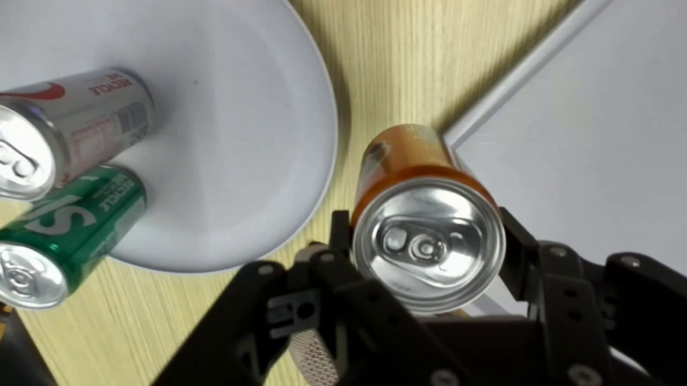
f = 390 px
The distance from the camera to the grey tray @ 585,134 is 29.5 centimetres.
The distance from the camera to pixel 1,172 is 20.1 centimetres.
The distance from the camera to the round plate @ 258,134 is 30.1 centimetres.
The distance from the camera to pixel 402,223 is 14.5 centimetres.
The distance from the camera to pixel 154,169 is 31.5 centimetres.
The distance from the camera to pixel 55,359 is 41.8 centimetres.
